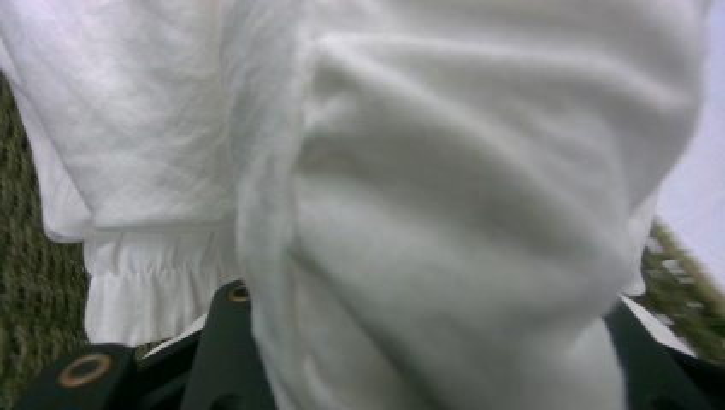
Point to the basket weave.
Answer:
(24, 282)

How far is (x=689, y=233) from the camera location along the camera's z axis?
0.260 m

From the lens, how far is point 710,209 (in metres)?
0.268

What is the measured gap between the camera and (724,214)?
0.875ft

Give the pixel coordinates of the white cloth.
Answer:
(445, 212)

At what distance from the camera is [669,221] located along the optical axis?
26.3cm

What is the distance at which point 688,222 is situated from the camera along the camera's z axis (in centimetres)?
26.3
